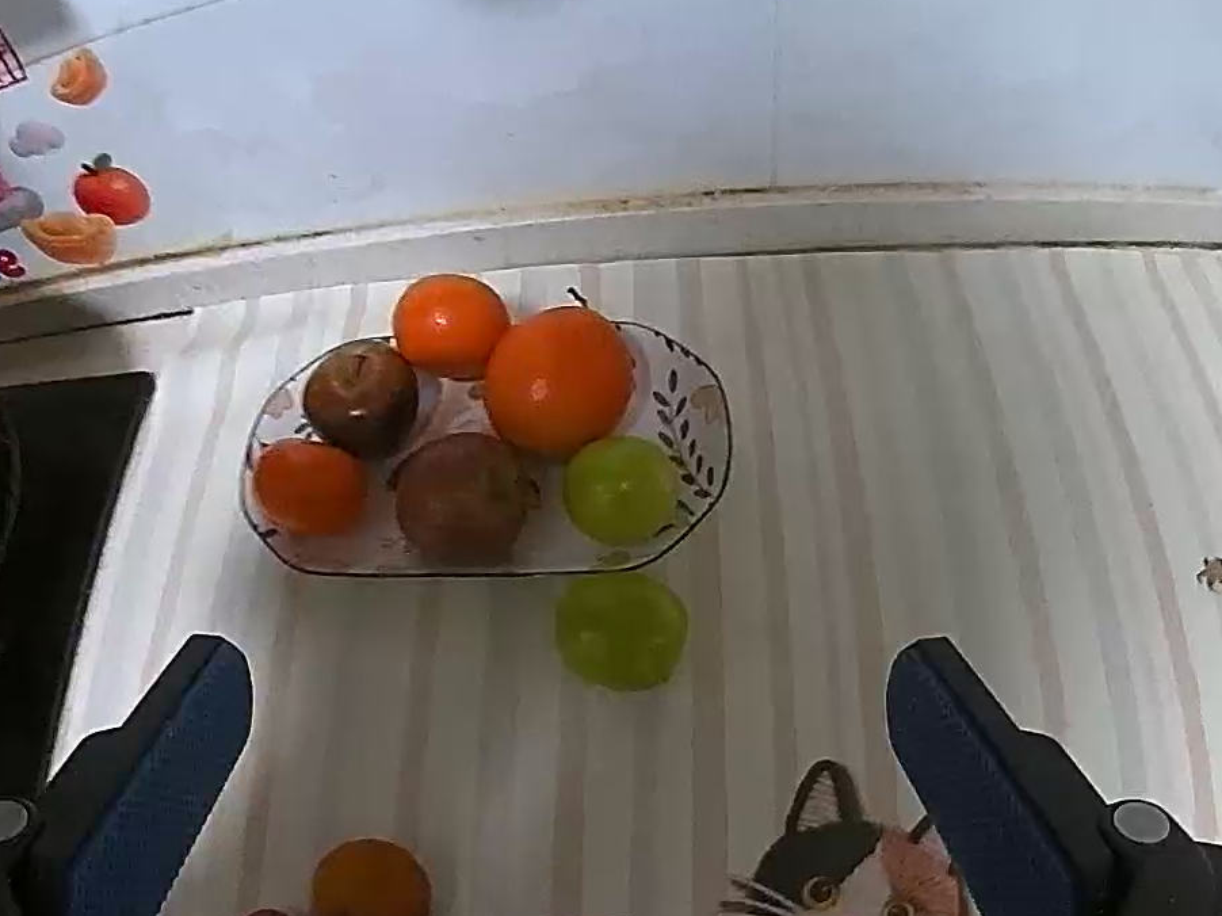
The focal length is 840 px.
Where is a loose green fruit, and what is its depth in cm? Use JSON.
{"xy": [619, 628], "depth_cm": 36.8}
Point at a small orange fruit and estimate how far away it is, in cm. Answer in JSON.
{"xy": [373, 894], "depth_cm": 30.7}
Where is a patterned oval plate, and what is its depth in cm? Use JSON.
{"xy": [707, 392], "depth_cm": 45.9}
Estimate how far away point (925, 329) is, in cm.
49.3
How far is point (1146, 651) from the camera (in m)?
0.36
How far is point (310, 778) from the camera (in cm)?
38.8
